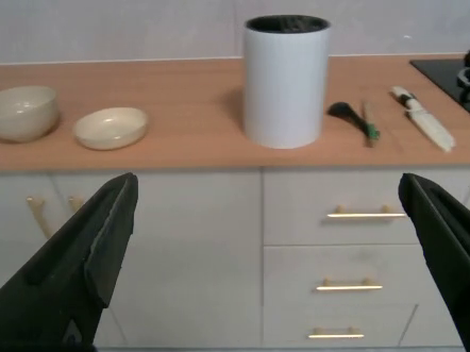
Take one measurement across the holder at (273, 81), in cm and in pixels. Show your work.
Real size ≈ 13.1 cm
Edges: (245, 81), (325, 81)
Apparent size = 325 − 245 = 80 px
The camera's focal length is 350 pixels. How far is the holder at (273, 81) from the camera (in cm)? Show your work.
Depth = focal length × real size / apparent size = 350 × 13.1 / 80 = 57.3 cm
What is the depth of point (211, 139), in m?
0.637
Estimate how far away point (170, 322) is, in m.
0.926
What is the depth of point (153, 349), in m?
1.093
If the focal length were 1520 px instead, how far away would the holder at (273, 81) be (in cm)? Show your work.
Depth = focal length × real size / apparent size = 1520 × 13.1 / 80 = 248.9 cm
